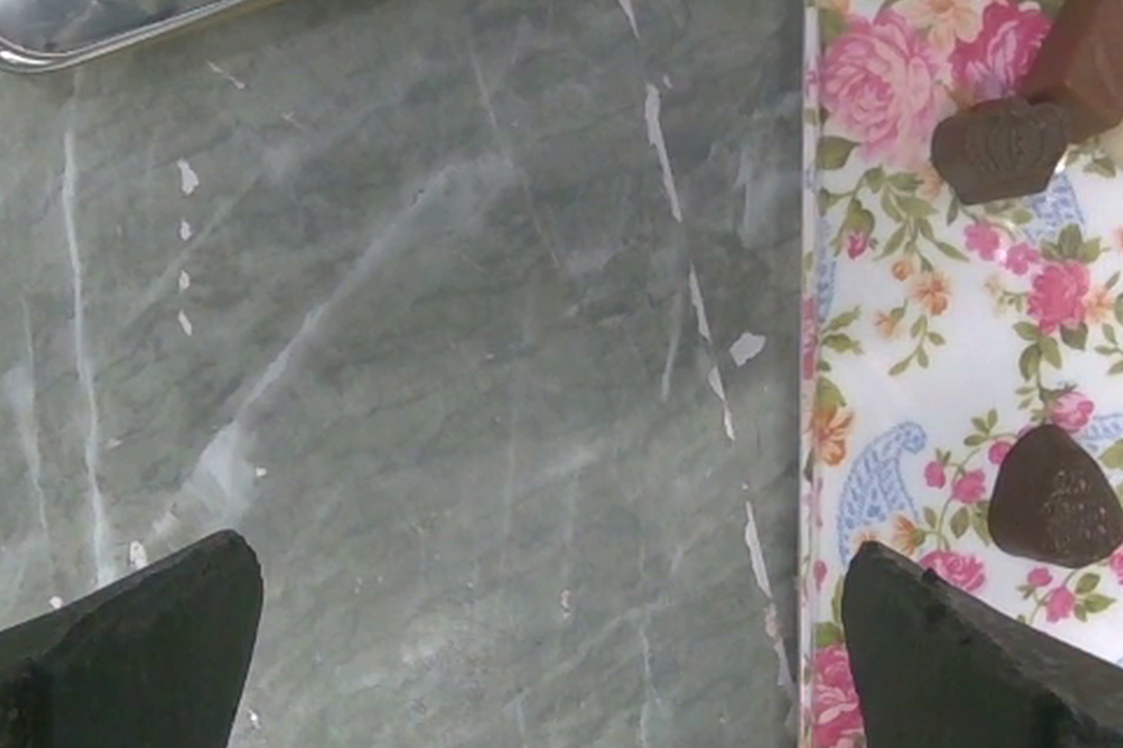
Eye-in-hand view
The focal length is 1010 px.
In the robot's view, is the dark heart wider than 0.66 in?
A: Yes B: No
A

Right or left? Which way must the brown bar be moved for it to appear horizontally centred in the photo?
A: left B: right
A

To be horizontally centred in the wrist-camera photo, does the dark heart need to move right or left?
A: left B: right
A

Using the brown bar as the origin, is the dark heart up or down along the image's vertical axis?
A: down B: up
A

